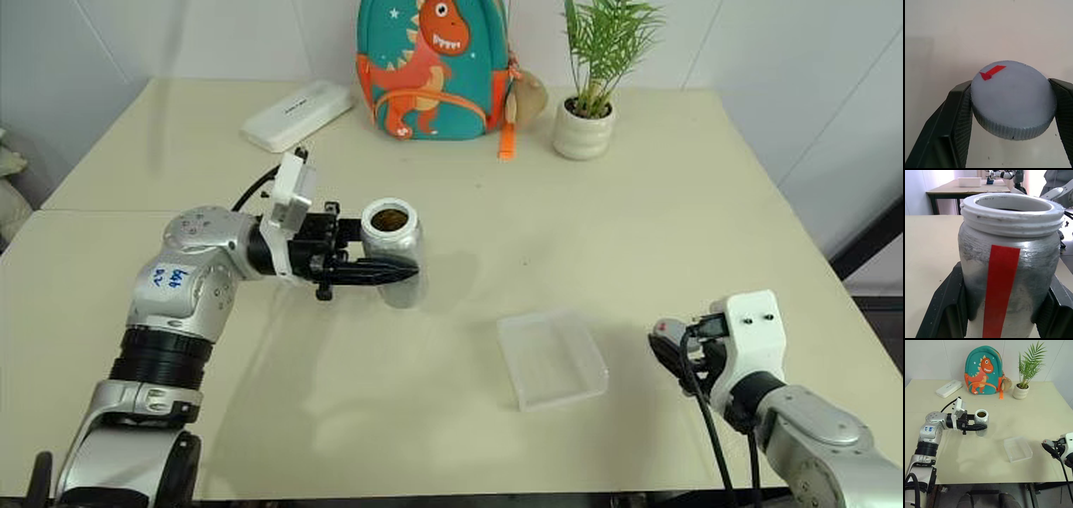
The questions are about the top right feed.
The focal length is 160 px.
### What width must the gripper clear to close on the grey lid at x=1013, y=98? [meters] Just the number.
0.045

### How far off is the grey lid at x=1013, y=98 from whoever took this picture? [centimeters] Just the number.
8.2

